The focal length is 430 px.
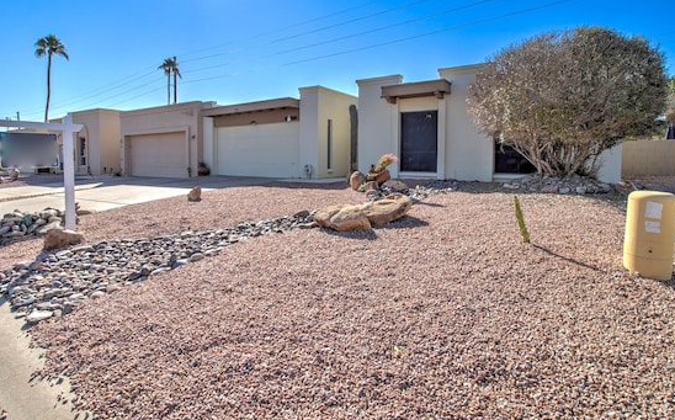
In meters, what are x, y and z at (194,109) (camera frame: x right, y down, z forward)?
(-7.11, -4.99, 20.85)

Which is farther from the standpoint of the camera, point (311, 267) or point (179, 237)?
point (179, 237)

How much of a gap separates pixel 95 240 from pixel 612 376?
23.5 ft

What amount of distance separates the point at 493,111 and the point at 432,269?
8090 mm

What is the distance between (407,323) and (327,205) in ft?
20.2

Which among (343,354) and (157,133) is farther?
(157,133)

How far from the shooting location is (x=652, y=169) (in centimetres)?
1949

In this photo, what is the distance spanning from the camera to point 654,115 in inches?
404

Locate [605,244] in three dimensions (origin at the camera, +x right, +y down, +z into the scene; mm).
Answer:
(3206, 414, 5289)

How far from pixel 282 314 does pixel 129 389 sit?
1316mm

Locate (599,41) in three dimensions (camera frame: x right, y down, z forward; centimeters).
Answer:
(605, -391, 1022)

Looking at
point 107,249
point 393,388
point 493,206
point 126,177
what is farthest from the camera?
point 126,177

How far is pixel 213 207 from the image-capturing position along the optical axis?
9489 mm

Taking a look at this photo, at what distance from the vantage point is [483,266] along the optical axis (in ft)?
14.9

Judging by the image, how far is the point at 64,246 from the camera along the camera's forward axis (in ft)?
21.7

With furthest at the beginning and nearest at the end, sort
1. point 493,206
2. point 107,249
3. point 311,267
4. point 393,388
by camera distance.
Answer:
point 493,206
point 107,249
point 311,267
point 393,388

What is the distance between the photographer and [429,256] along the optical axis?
4.99 m

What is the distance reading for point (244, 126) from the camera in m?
19.4

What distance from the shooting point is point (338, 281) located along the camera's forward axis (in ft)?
14.4

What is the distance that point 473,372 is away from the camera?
9.19ft

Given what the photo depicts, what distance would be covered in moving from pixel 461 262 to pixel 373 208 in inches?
89.5

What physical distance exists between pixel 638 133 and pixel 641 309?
8752 millimetres

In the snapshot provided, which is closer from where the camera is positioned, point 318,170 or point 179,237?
point 179,237
